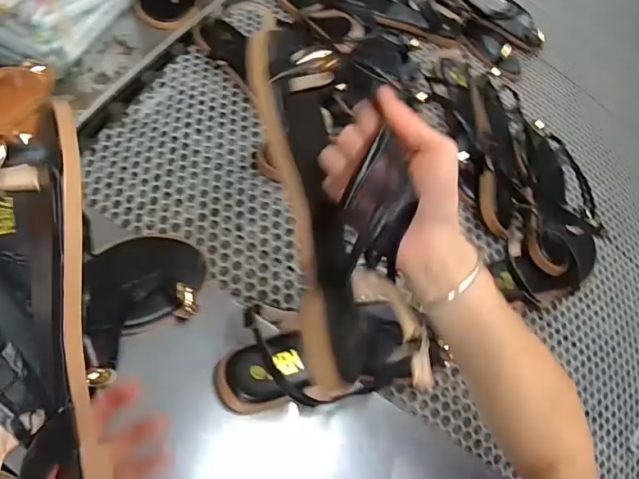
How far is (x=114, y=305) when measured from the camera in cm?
39.5

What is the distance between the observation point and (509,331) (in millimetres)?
328

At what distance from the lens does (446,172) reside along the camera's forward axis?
30.2cm

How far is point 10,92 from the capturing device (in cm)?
40.6

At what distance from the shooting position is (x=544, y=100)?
0.764m

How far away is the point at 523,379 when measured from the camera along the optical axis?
1.056 ft

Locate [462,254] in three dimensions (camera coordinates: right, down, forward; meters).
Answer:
(0.092, 0.007, 0.313)

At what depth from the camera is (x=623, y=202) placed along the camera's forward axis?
70.3 cm

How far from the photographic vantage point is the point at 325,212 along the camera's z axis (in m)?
0.323

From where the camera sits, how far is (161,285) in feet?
1.374
